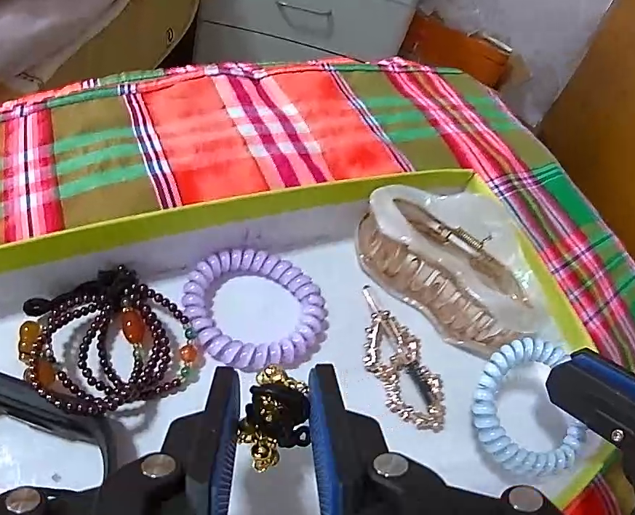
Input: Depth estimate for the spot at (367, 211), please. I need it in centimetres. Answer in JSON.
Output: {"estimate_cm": 20}
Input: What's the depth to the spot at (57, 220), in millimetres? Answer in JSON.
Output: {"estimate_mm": 163}
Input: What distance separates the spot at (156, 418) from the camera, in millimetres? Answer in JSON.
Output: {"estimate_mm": 134}
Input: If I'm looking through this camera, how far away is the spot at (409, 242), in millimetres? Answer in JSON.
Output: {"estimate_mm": 169}
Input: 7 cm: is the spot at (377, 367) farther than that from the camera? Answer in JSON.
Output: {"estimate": true}
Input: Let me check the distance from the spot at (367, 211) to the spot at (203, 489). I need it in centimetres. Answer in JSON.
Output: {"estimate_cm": 15}
